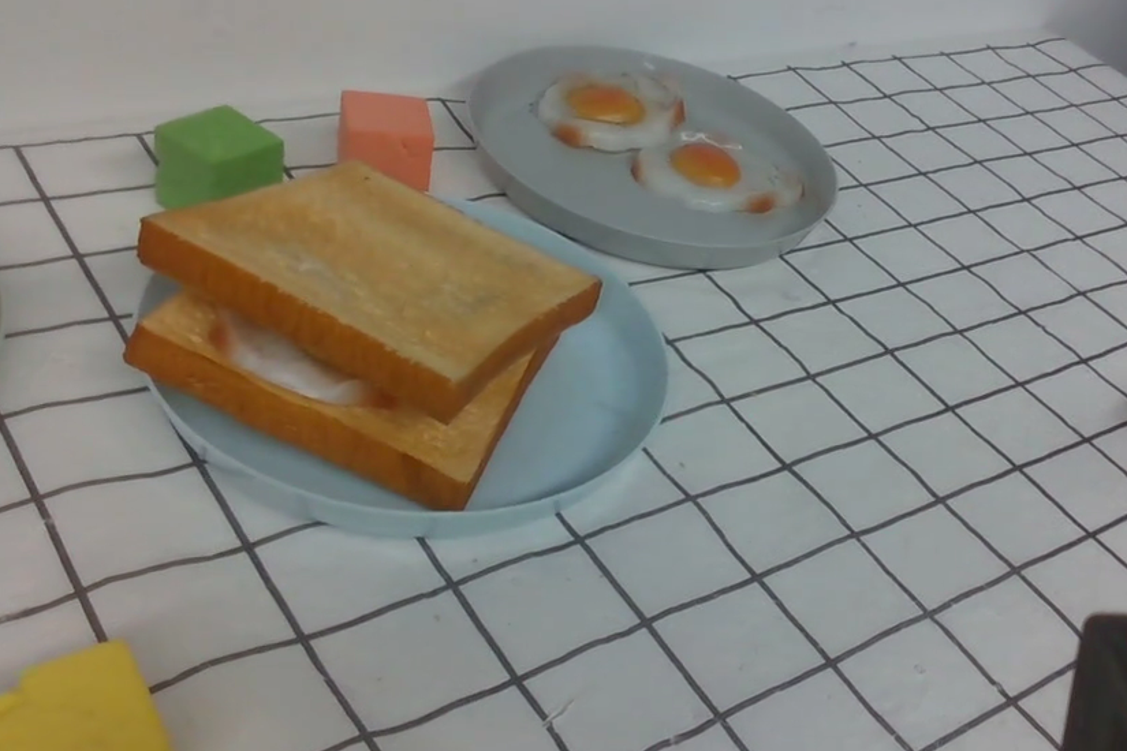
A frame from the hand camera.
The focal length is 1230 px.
In terms of the image's left and right, which way does the egg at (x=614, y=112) go to reach the toast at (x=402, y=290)?

left

To reach the toast, which is stationary, would the egg move closer to the camera or farther from the camera?

closer

Against the egg, is the toast down or up in the picture?

down

How do I get the plate at (x=566, y=185) to the location of the toast at (x=402, y=290)? Answer in camera directions: left/right, up/down, forward/back. (in mm)

41 left, 67 down and 175 back

